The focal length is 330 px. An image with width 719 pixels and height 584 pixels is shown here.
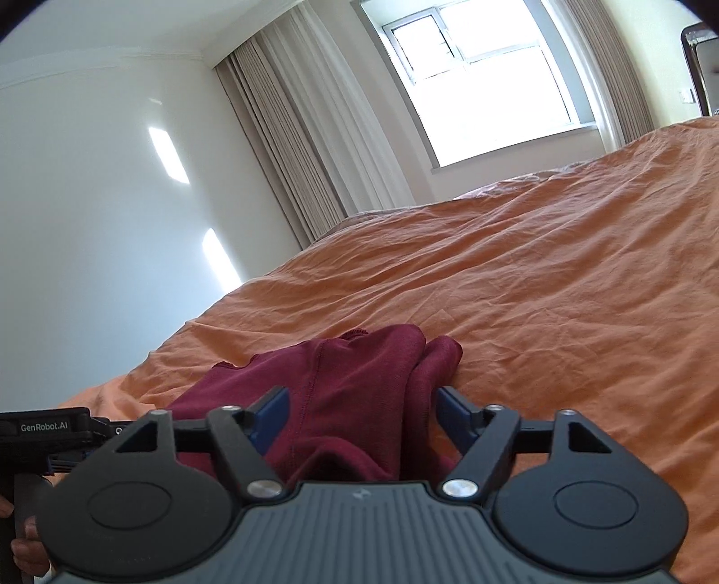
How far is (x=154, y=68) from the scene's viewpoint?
65.38 inches

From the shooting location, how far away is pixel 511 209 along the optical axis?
0.50 metres

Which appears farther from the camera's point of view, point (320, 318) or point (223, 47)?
point (223, 47)

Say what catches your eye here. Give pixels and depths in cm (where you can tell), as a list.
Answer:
- maroon garment (351,382)
- orange bedsheet (539,269): 31.1 cm

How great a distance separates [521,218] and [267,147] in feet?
8.86

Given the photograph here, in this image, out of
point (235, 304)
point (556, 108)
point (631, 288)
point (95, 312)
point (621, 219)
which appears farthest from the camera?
point (556, 108)

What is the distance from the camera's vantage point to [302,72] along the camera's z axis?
7.240 ft

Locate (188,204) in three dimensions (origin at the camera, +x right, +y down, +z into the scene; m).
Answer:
(-1.168, -0.740, 1.932)

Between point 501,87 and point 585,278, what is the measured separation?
3006 millimetres

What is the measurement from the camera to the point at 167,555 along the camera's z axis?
0.04 meters

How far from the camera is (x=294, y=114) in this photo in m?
2.41

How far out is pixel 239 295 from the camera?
27.24 inches

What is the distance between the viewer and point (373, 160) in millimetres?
2420

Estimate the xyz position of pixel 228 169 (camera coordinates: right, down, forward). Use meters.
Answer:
(-1.066, -1.151, 2.310)

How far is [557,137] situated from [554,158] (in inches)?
6.96

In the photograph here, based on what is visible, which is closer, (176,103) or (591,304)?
(591,304)

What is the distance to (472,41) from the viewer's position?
2.17m

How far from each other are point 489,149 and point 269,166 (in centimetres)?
184.5
